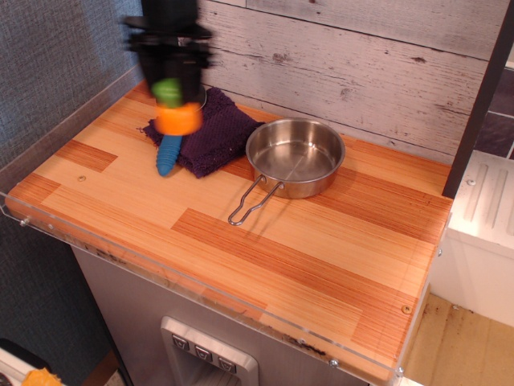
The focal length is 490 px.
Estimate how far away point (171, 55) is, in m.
0.428
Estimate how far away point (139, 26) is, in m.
0.422
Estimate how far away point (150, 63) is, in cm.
44.4
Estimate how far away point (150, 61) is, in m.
0.443
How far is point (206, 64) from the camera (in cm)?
41.1
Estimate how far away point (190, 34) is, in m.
0.400
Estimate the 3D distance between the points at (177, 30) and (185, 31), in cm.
0.8
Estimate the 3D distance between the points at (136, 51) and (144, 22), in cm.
3.0
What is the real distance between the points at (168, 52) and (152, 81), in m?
0.037
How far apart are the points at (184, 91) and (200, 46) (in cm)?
4.1
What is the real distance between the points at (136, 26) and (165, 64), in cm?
4.7
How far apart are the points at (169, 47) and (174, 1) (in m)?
0.041
